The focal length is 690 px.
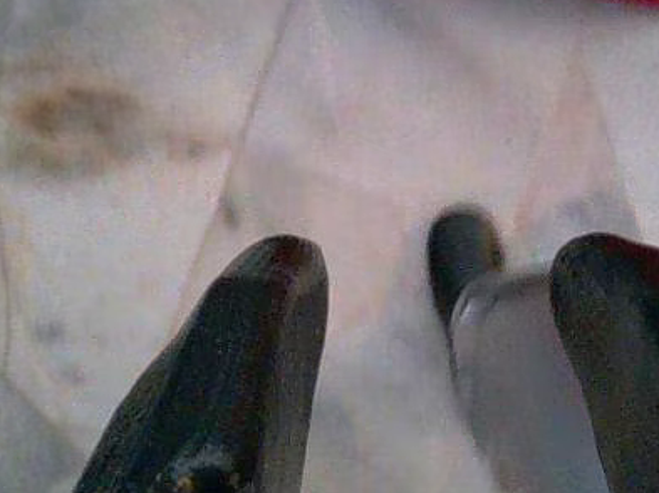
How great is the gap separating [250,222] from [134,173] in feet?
0.411

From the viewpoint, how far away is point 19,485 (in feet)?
2.363

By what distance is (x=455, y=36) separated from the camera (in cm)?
61.5

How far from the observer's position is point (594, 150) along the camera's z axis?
603 millimetres

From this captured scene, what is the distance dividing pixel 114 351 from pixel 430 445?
0.320 metres

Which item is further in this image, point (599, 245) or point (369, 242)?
point (369, 242)

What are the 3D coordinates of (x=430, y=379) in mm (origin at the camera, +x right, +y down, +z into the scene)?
(95, 125, 637)

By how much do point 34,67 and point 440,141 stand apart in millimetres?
410

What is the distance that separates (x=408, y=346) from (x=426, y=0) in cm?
32.5

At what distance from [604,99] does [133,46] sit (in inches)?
17.95

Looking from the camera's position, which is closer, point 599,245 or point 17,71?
point 599,245

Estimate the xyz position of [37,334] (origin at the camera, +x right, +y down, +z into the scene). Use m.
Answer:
(-0.289, 0.087, 0.706)

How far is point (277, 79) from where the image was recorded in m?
0.649

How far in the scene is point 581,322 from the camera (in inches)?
3.65

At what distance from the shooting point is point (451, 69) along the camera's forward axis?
0.618m

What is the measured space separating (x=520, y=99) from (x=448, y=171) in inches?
3.73

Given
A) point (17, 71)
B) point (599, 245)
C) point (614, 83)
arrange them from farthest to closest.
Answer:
point (17, 71) → point (614, 83) → point (599, 245)

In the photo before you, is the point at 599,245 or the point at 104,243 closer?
the point at 599,245

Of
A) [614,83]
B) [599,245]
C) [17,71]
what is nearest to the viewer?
[599,245]

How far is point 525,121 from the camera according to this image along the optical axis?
24.04 inches

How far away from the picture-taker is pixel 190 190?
2.195 ft

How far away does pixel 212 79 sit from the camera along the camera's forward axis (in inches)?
26.02

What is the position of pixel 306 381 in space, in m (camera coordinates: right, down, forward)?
(-0.003, 0.017, 0.089)
